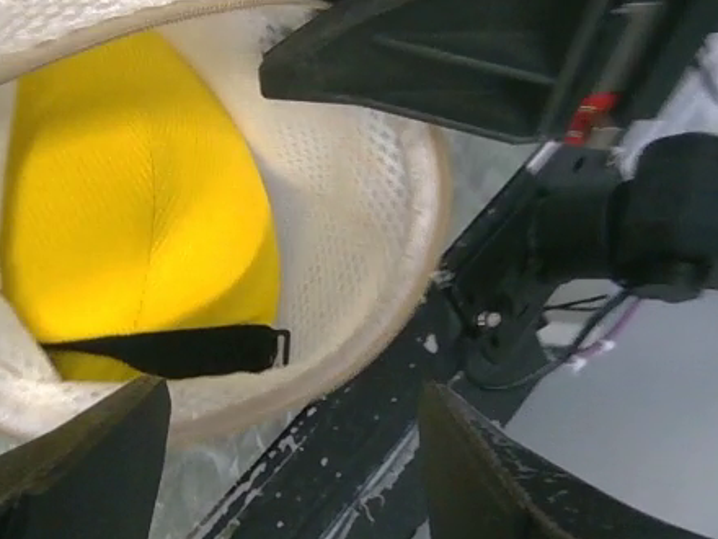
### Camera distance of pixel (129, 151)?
8.7 in

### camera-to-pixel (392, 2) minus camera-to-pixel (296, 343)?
-3.5 in

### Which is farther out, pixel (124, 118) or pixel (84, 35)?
pixel (124, 118)

